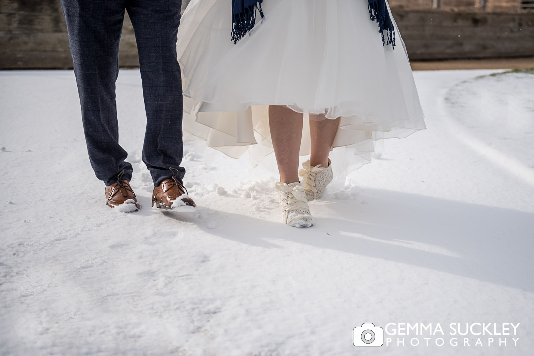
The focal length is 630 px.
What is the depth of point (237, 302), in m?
1.70
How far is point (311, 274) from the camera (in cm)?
184.4
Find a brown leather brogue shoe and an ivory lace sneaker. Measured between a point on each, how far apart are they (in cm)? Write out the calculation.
Brown leather brogue shoe: pixel (172, 195), depth ≈ 217.4 cm
Ivory lace sneaker: pixel (294, 205), depth ≈ 220.3 cm
Offset across the image ≈ 42.3 cm
Depth offset = 220.3 - 217.4 = 2.9 cm
Distance = √(offset across the image² + depth offset²) = √(42.3² + 2.9²) = 42.4 cm
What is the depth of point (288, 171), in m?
2.26
